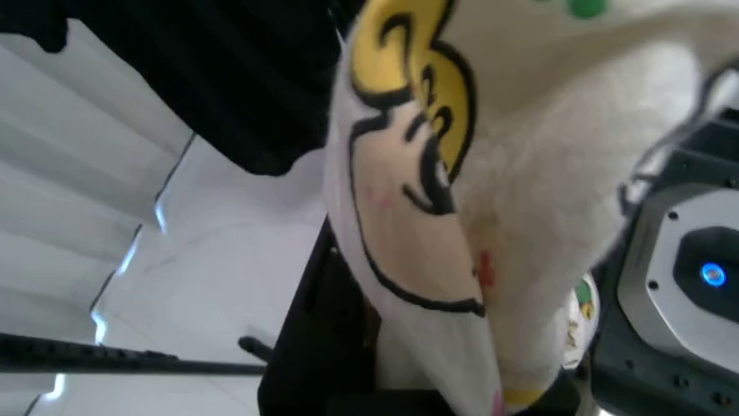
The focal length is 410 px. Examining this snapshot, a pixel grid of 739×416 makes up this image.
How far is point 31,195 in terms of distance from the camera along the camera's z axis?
1.083 metres

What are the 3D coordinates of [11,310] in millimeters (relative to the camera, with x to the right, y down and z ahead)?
(-1017, 291, 1105)

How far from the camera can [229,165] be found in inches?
56.12

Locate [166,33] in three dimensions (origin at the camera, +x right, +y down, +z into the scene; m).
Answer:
(-0.277, -0.239, 0.539)

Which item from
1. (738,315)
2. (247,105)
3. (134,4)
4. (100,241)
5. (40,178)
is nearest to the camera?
(738,315)

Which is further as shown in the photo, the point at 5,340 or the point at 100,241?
the point at 100,241

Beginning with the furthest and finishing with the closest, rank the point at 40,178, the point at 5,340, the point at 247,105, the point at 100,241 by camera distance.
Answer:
1. the point at 100,241
2. the point at 40,178
3. the point at 247,105
4. the point at 5,340

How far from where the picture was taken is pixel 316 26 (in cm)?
57.9

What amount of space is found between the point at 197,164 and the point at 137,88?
321mm

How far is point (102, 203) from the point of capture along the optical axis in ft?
4.089

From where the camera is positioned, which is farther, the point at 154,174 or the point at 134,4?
the point at 154,174

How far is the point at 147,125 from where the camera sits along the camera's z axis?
1.351 meters

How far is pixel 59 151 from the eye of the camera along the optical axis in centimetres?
112.4

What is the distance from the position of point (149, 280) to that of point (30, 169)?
477 millimetres

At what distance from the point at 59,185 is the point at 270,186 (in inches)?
23.72

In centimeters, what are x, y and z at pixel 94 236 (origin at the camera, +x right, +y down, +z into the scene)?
(-90.0, 9.5, 128.5)

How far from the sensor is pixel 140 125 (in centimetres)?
132.7

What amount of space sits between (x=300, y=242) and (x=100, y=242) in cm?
69.3

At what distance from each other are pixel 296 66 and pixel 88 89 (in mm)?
877

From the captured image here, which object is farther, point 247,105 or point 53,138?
point 53,138

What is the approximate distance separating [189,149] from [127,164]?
0.779ft

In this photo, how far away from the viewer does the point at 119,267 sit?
138.3 centimetres

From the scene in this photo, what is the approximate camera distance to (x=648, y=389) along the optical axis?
0.305 meters
